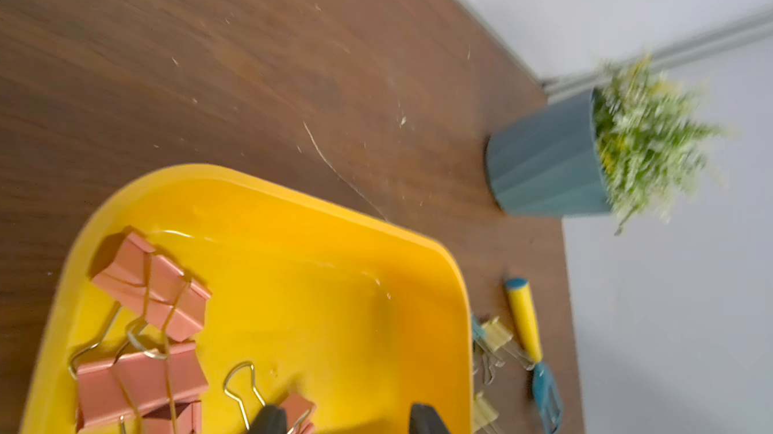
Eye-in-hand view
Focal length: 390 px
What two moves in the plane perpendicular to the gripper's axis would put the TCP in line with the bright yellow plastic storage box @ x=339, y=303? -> 0.2 cm to the left / 10.3 cm down
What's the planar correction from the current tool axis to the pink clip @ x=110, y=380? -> 10.2 cm to the left / 5.6 cm down
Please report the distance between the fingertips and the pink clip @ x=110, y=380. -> 12.8 cm
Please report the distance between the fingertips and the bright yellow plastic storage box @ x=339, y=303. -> 18.3 cm
